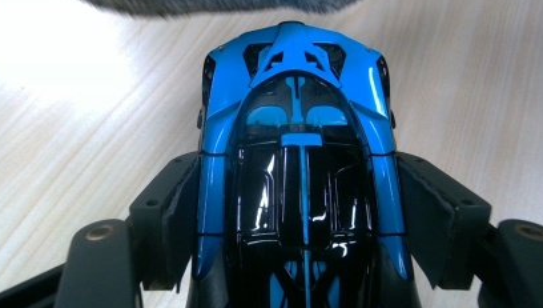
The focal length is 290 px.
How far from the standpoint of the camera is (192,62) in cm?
21.4

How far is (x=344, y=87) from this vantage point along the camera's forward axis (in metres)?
0.091

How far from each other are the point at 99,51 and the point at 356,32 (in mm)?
200

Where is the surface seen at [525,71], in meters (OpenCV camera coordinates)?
(0.169, -0.055, 0.193)

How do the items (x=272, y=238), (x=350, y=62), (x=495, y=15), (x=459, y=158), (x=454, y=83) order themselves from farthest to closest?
(x=495, y=15)
(x=454, y=83)
(x=459, y=158)
(x=350, y=62)
(x=272, y=238)

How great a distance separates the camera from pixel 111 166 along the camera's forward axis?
0.592ft

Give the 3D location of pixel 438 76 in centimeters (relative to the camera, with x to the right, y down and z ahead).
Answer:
(11.3, -5.2, 19.5)

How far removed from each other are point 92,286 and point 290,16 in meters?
0.228

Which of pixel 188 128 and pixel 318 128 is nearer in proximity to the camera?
pixel 318 128

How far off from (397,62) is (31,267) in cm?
25.8

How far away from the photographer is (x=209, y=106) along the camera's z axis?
0.088 m

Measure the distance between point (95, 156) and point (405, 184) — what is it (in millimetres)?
183

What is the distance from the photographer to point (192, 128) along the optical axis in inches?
7.43

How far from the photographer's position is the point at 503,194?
15.8 centimetres

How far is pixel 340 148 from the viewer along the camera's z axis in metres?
0.083

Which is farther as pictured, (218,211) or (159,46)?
(159,46)

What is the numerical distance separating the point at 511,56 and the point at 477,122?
0.209ft

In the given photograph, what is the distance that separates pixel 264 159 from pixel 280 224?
0.019 metres

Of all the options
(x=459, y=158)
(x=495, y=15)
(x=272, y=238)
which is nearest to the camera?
(x=272, y=238)

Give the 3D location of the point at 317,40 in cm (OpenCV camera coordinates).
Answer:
(1.6, -3.9, 10.0)

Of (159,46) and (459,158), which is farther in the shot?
(159,46)

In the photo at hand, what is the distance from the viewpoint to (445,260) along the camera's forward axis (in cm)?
6.5

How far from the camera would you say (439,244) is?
66mm
